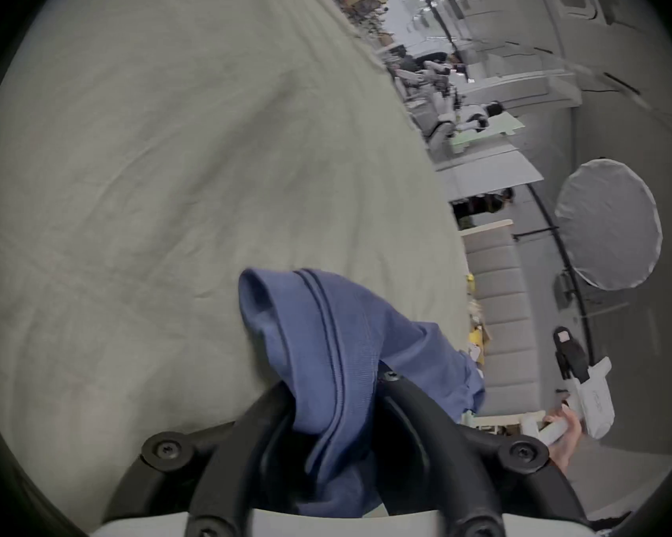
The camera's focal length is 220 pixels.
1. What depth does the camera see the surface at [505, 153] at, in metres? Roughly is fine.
2.52 m
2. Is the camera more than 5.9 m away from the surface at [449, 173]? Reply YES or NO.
NO
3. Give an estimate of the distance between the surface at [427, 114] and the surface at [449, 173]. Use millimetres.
1047 mm
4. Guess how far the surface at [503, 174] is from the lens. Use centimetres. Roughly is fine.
231 cm
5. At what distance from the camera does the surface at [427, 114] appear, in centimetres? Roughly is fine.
283 cm
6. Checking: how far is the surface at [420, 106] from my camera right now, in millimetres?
3111 mm
